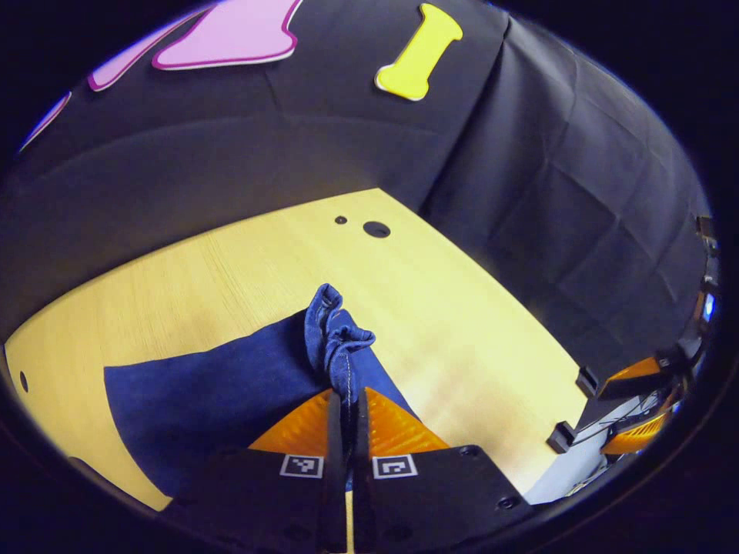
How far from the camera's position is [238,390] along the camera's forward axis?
0.506 feet

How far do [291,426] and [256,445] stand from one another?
21mm

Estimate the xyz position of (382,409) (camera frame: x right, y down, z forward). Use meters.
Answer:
(0.008, 0.076, 0.108)

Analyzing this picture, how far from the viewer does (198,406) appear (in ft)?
0.43

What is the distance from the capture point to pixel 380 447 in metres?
0.07

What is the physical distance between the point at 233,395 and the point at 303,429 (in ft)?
0.35

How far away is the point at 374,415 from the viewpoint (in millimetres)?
101

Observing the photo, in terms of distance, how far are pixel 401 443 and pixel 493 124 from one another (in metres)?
0.77

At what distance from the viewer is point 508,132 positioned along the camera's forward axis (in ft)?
1.65

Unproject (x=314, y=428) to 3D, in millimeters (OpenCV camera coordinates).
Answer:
(-22, 73, 85)

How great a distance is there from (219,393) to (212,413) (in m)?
0.02

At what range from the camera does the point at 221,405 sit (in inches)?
5.50

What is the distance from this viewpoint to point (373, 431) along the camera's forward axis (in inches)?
3.37

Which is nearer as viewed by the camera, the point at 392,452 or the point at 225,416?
the point at 392,452

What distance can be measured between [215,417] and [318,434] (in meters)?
0.12

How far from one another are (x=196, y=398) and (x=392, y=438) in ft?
0.53

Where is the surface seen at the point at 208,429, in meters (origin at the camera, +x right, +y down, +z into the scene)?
(-0.118, 0.131, 0.120)

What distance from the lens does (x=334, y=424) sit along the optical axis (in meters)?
0.09

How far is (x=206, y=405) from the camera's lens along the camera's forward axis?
135mm
